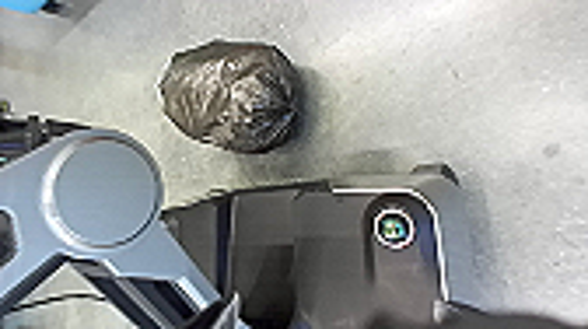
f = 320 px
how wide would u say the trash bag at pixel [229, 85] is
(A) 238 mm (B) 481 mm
A
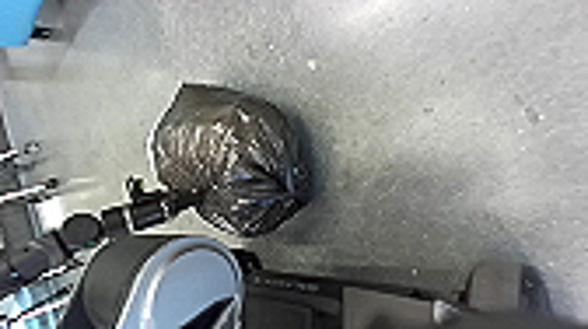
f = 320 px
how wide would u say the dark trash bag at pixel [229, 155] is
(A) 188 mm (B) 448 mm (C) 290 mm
C
